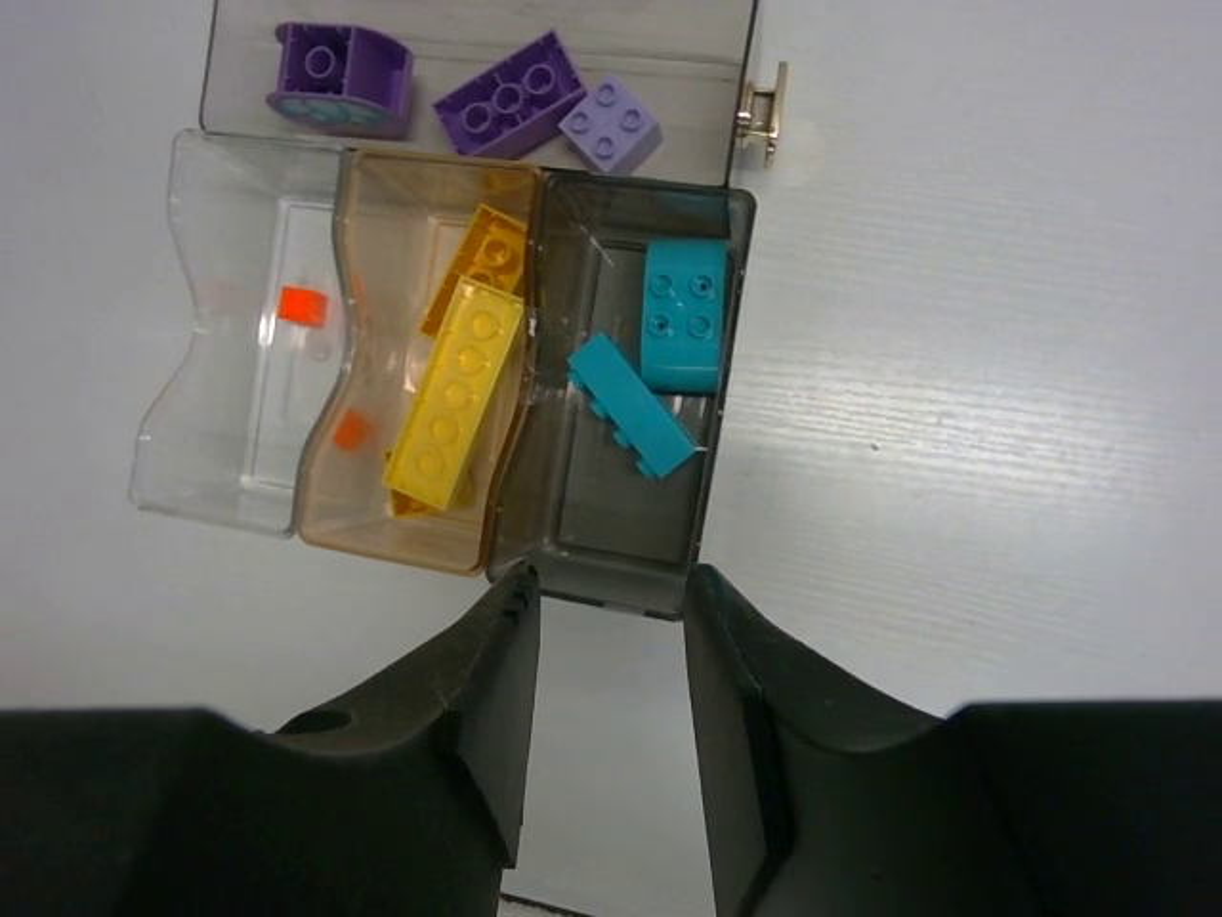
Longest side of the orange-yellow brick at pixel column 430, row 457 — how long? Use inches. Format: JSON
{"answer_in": 3.7}
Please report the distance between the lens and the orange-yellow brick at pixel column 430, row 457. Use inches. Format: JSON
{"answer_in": 12.6}
